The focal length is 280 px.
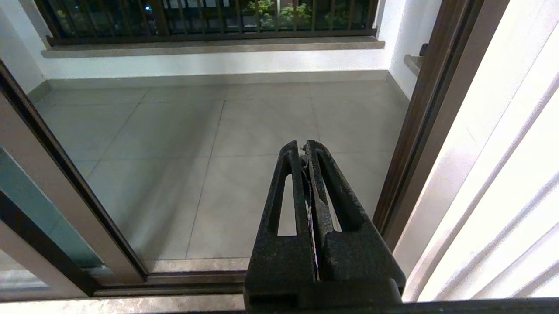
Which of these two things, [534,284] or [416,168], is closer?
[534,284]

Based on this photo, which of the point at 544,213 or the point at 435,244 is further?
the point at 435,244

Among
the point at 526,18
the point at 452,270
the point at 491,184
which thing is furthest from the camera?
the point at 452,270

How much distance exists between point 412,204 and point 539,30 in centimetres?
39.3

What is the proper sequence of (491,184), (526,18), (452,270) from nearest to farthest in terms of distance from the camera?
1. (526,18)
2. (491,184)
3. (452,270)

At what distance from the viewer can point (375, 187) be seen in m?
1.383

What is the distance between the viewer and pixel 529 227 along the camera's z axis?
0.378 meters

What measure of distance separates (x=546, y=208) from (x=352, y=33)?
2132 mm

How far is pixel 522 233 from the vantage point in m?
0.390

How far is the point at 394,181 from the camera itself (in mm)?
663

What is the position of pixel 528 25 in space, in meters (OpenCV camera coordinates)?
(0.286, -0.154, 0.319)

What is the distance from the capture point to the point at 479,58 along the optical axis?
38.6cm

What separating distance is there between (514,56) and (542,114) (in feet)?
0.257

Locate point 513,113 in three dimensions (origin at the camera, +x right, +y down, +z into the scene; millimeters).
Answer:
(301, -58, 358)

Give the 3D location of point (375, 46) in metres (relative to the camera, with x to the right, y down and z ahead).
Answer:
(0.715, -0.845, 2.094)

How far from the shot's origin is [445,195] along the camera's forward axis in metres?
0.512

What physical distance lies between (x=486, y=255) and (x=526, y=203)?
0.137 metres

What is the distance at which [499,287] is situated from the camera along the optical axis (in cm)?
45.1

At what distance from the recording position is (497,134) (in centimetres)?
38.5

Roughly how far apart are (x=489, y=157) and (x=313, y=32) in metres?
2.037

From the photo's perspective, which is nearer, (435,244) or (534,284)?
(534,284)

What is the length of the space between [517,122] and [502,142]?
0.036 meters

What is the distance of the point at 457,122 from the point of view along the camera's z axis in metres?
0.451
